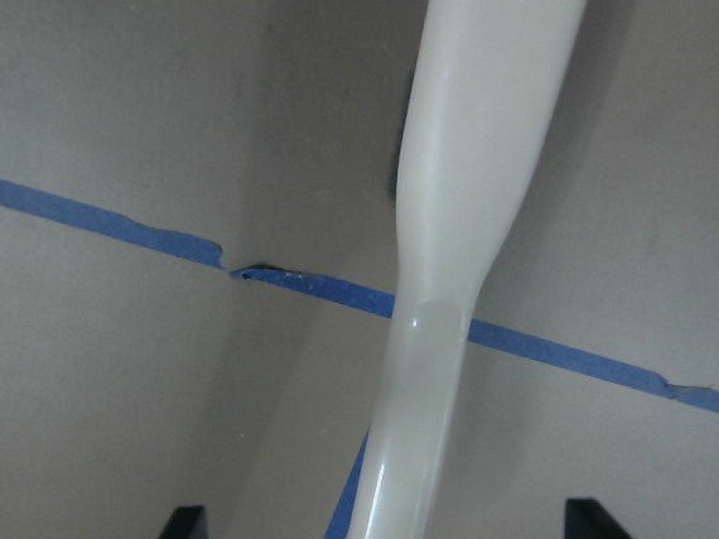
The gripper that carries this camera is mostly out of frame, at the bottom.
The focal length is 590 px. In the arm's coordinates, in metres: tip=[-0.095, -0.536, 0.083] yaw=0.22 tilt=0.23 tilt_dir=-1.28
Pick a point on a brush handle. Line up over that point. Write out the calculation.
Brush handle: pixel (493, 56)
Where the gripper would land: (378, 490)
Offset right in the image ≈ 0.031 m
Offset up in the image ≈ 0.117 m
Image right, in the arm's axes = (cos(yaw), sin(yaw)) = (cos(0.22), sin(0.22)) = (0.976, 0.218)
Image up, in the arm's axes = (-sin(yaw), cos(yaw)) = (-0.218, 0.976)
Move = offset right × image right + offset up × image up = 0.031 × (0.976, 0.218) + 0.117 × (-0.218, 0.976) = (0.005, 0.121) m
Target = tip + move = (-0.095, -0.536) + (0.005, 0.121) = (-0.090, -0.415) m
Length of the move = √(0.005² + 0.121²) = 0.121 m
Lined up already (within 0.02 m)? 0.121 ≥ 0.02, so no
